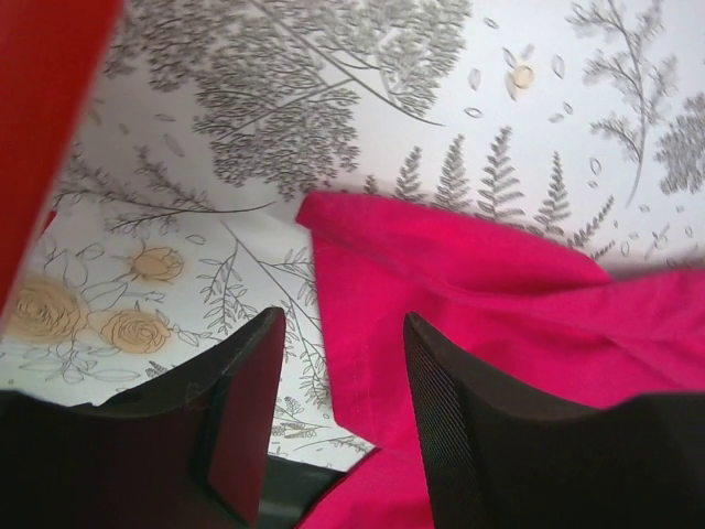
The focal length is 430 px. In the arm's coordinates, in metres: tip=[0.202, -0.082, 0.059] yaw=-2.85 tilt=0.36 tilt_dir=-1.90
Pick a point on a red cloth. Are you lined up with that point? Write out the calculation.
Red cloth: at (518, 298)
Where the gripper would land: (318, 253)
Gap right in the image ≈ 0.084 m
Gap up in the image ≈ -0.017 m
Image right, in the arm's axes = (cos(yaw), sin(yaw)) = (cos(-2.85), sin(-2.85)) = (-0.958, -0.287)
Image up, in the arm's axes = (-sin(yaw), cos(yaw)) = (0.287, -0.958)
Move = gap right × image right + gap up × image up = 0.084 × (-0.958, -0.287) + (-0.017) × (0.287, -0.958) = (-0.085, -0.008) m
Goal = tip + move = (0.202, -0.082) + (-0.085, -0.008) = (0.117, -0.090) m
Length of the move = √((-0.085)² + (-0.008)²) = 0.085 m
Lined up (within 0.02 m)? 0.085 ≥ 0.02, so no
